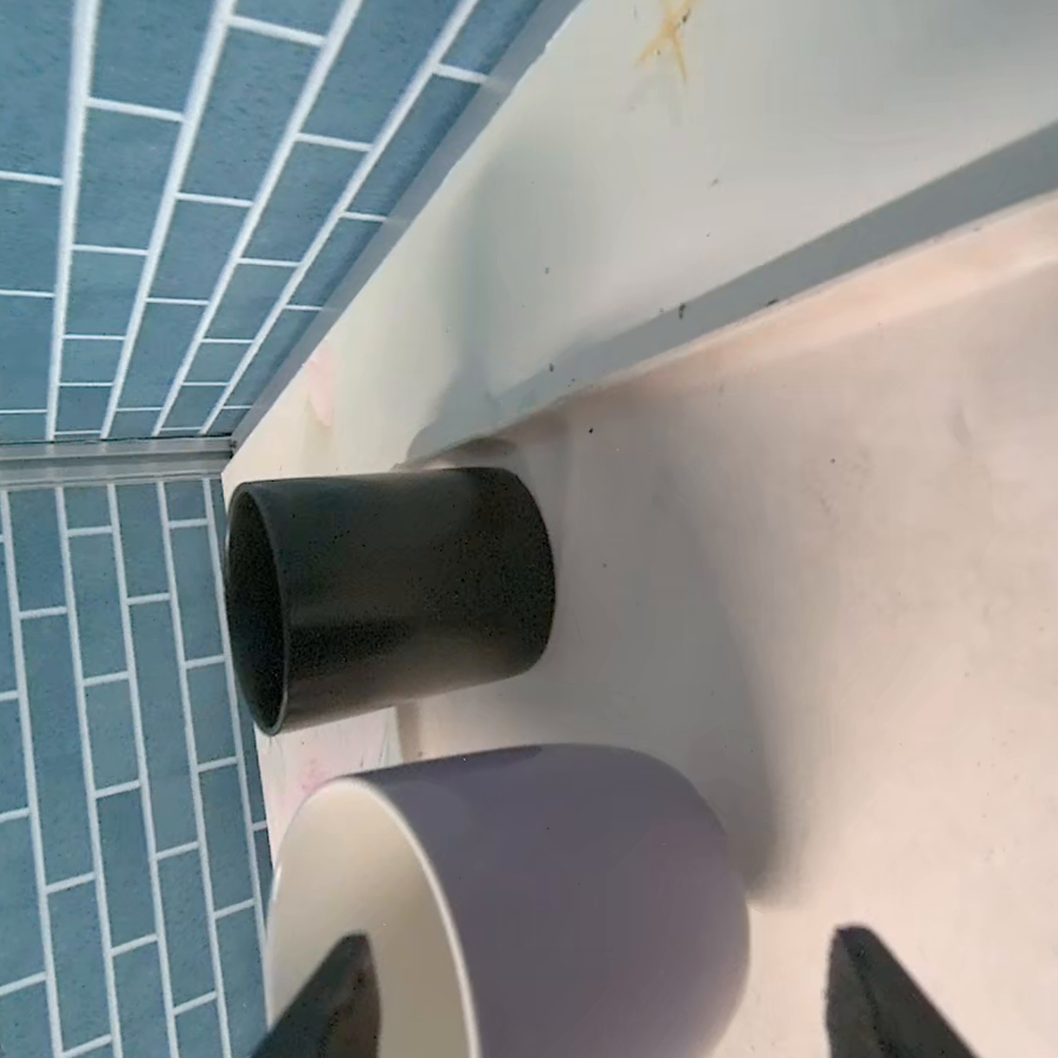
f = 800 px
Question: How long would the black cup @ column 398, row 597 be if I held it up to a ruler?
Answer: It comes to about 0.126 metres.

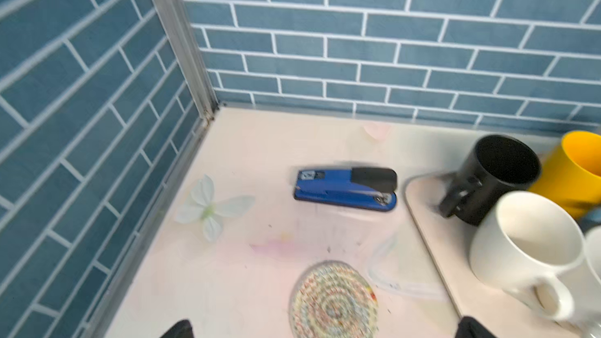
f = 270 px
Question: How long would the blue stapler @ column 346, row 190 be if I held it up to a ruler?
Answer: It comes to about 0.141 metres.

